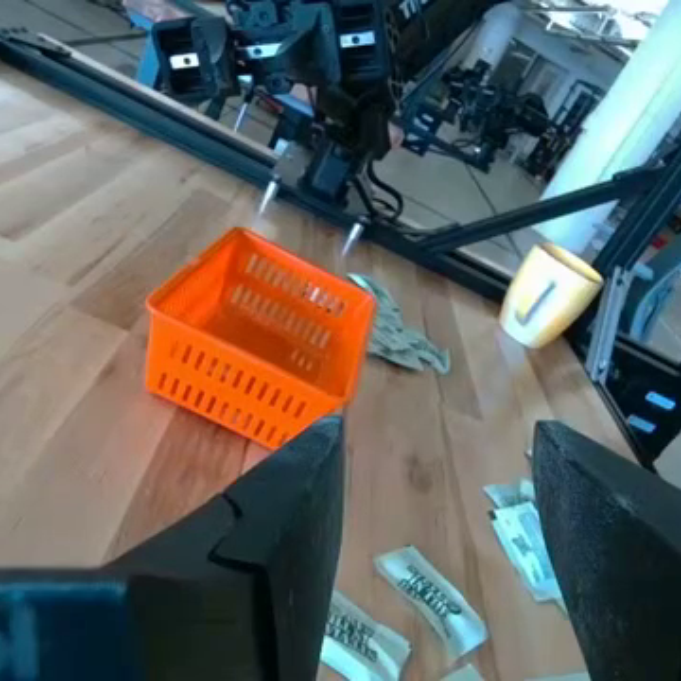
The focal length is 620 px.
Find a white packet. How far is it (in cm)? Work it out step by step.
Location: (401, 566)
Opposite edges: (393, 551), (472, 647)
Size in pixels = sqrt((472 - 393)^2 + (647 - 551)^2) = 124 px
Actual size ≈ 6.0 cm
Distance = focal length * actual size / size in pixels = 620 * 6.0 / 124 = 30.0 cm
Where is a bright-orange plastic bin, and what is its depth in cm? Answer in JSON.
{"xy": [260, 330], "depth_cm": 44.0}
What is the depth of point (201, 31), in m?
0.486
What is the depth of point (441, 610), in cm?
30.2
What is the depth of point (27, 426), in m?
0.276
